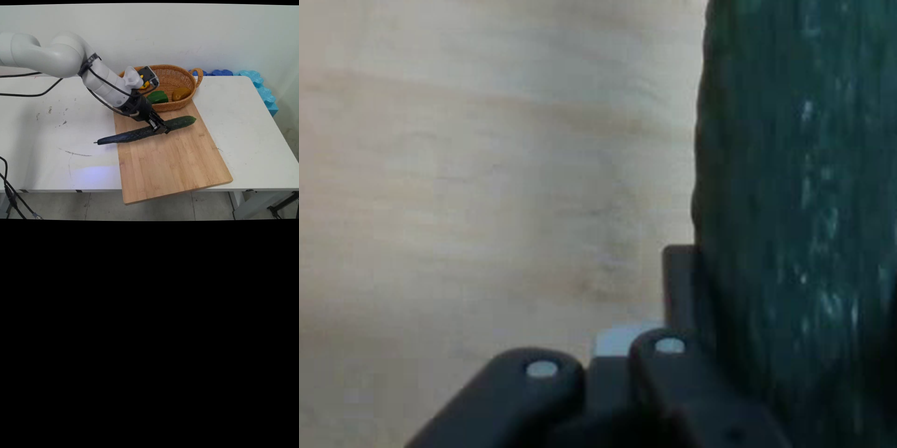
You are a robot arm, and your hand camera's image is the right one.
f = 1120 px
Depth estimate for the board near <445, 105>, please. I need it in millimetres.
278
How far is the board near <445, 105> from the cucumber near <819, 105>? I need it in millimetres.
134
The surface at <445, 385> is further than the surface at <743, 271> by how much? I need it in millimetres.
90
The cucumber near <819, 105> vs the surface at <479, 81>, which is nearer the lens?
cucumber near <819, 105>
